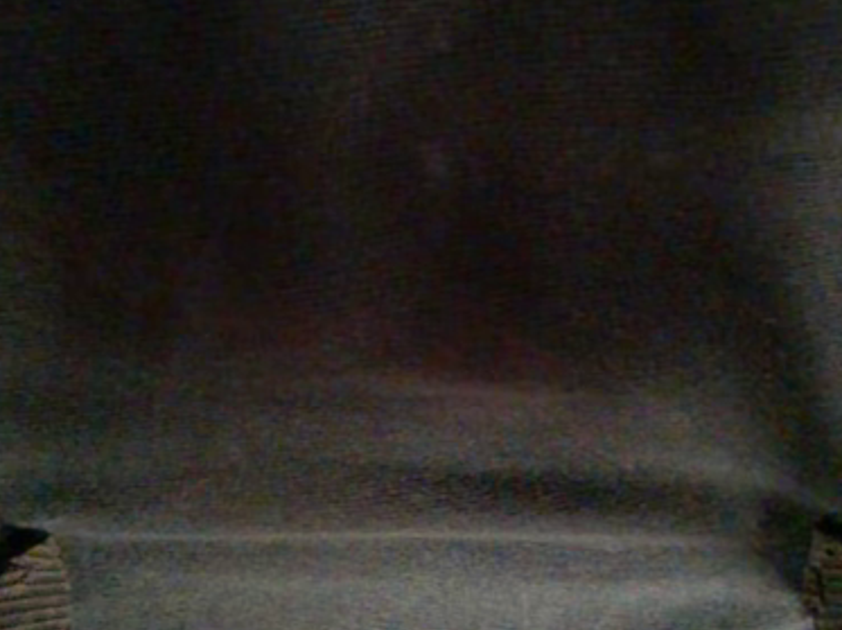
Prompt: Is the fabric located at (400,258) less than 10 cm away from the gripper tips or not? (Y/N)
Response: Y

